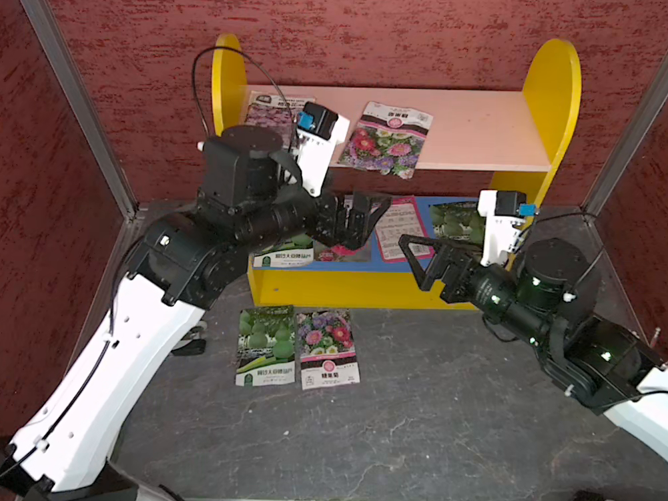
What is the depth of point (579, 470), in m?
0.838
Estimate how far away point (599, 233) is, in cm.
125.2
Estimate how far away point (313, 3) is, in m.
0.868
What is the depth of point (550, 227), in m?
1.197
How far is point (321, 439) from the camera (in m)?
0.868
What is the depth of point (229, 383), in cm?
93.1
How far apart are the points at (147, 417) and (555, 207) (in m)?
1.062
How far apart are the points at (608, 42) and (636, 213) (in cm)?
39.0
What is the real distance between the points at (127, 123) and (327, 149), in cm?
75.1
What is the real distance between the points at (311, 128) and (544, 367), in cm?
34.2
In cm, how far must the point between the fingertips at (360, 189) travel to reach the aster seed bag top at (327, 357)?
44.8
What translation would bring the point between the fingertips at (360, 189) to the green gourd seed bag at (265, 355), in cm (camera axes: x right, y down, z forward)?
-17.4, 28.8, 34.9
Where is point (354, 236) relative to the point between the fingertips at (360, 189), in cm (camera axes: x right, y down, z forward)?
-1.1, 6.3, -8.0
